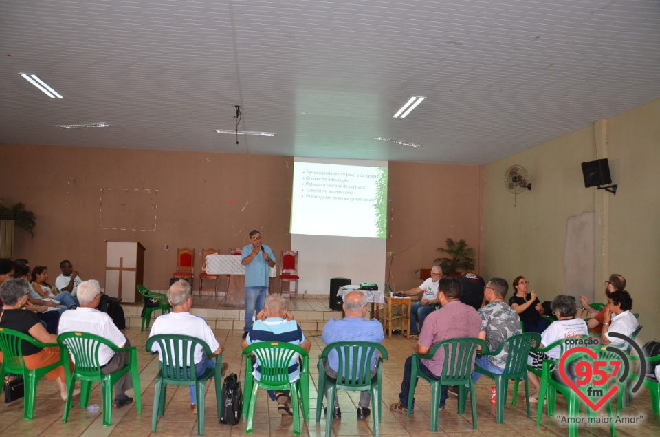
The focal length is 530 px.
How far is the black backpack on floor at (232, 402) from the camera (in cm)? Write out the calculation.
Edge pixels: (233, 372), (230, 425)
Real span ≈ 38.2 cm
Span in the image = √((233 - 230)² + (425 - 372)²) = 53 px
Distance from the camera = focal length × real span / span in the image = 530 × 38.2 / 53 = 382.0 cm
